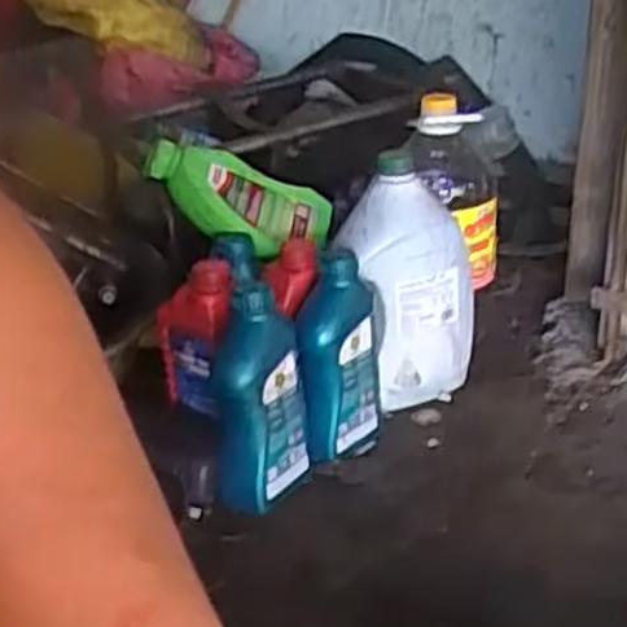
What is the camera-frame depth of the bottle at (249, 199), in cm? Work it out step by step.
Edge pixels: (146, 162), (325, 241)
Physical span across the line of sight ≈ 24.2 cm
Span in the image = √((325 − 146)² + (241 − 162)²) = 196 px
Focal length ≈ 1000 px
Distance = focal length × physical span ÷ span in the image = 1000 × 24.2 ÷ 196 = 123.5 cm
